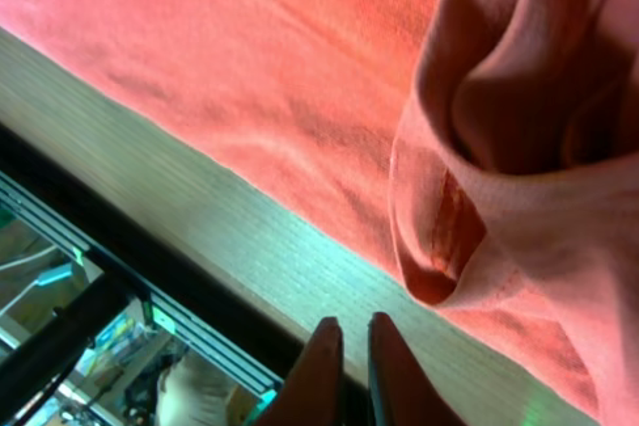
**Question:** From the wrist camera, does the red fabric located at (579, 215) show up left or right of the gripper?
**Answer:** right

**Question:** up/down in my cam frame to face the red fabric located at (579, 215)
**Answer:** up

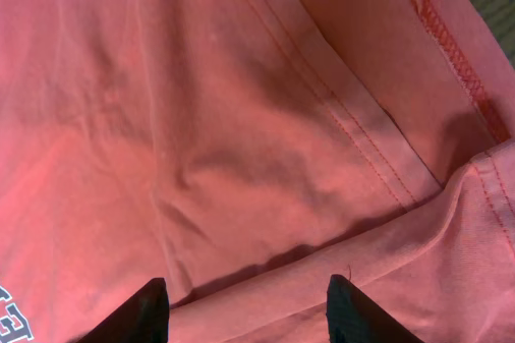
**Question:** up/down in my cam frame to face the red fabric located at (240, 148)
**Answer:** up

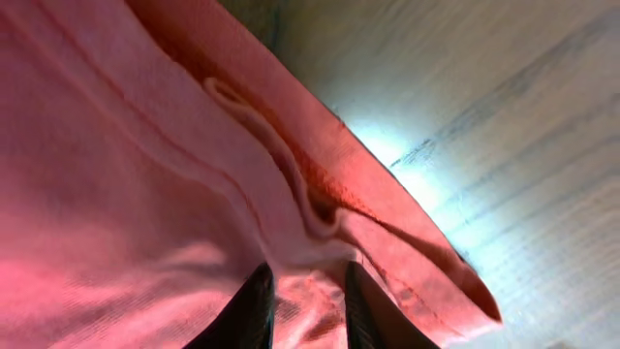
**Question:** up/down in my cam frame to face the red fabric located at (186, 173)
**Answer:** up

